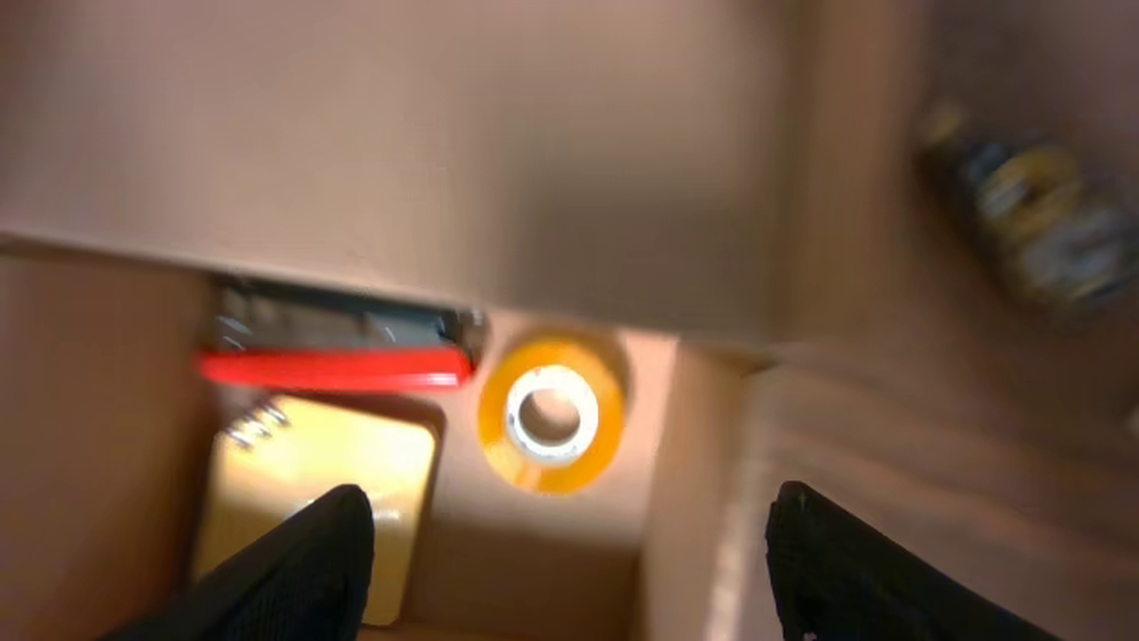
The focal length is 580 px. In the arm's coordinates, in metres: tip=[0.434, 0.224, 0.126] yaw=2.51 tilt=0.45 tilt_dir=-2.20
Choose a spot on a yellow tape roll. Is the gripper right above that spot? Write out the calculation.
Yellow tape roll: at (554, 413)
Going straight down, the gripper lands at: (566, 411)
Offset right in the image ≈ -0.005 m
Offset up in the image ≈ -0.001 m
Image right, in the arm's axes = (cos(yaw), sin(yaw)) = (cos(2.51), sin(2.51)) = (-0.807, 0.590)
Image up, in the arm's axes = (-sin(yaw), cos(yaw)) = (-0.590, -0.807)
Move = offset right * image right + offset up * image up = -0.005 * (-0.807, 0.590) + (-0.001) * (-0.590, -0.807) = (0.005, -0.002) m
Target = tip + move = (0.434, 0.224) + (0.005, -0.002) = (0.439, 0.222) m
Distance to move = sqrt(0.005^2 + (-0.002)^2) = 0.005 m
Lined up (within 0.02 m)? 0.005 < 0.02, so yes
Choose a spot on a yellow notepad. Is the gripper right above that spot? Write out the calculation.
Yellow notepad: at (349, 453)
Going straight down, the gripper lands at: (566, 411)
Offset right in the image ≈ -0.084 m
Offset up in the image ≈ -0.016 m
Image right, in the arm's axes = (cos(yaw), sin(yaw)) = (cos(2.51), sin(2.51)) = (-0.807, 0.590)
Image up, in the arm's axes = (-sin(yaw), cos(yaw)) = (-0.590, -0.807)
Move = offset right * image right + offset up * image up = -0.084 * (-0.807, 0.590) + (-0.016) * (-0.590, -0.807) = (0.077, -0.037) m
Target = tip + move = (0.434, 0.224) + (0.077, -0.037) = (0.511, 0.187) m
Distance to move = sqrt(0.077^2 + (-0.037)^2) = 0.085 m
Lined up (within 0.02 m)? 0.085 >= 0.02, so no
